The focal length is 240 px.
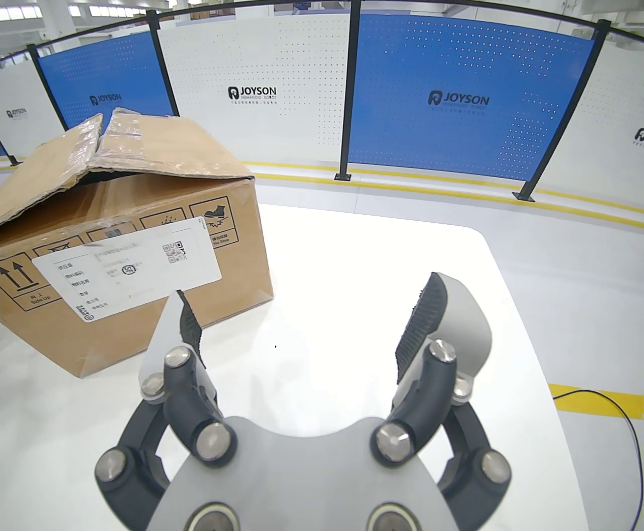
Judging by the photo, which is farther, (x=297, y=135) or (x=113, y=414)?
(x=297, y=135)

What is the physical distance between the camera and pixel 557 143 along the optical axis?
5.311 ft

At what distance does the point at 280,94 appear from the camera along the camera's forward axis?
6.043 ft

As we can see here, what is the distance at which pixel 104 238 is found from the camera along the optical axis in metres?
0.179

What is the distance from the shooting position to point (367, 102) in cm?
177.2

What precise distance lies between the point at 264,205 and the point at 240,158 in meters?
2.101

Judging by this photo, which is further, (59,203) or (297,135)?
(297,135)

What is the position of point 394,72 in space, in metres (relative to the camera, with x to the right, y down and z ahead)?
(0.535, -1.333, 1.607)

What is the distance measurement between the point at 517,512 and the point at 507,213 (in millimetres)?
2088

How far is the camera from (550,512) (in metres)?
0.158

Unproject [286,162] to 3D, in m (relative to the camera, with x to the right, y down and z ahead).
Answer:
(-0.282, -0.943, 2.227)

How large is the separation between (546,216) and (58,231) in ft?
8.129

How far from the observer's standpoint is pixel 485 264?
0.372m

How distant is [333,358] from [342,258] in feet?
0.531

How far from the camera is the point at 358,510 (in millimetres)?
46

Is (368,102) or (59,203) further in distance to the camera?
(368,102)

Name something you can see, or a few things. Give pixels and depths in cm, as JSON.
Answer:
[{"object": "white shipping label", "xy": [129, 272], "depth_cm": 20.4}]

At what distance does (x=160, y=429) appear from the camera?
7.8cm
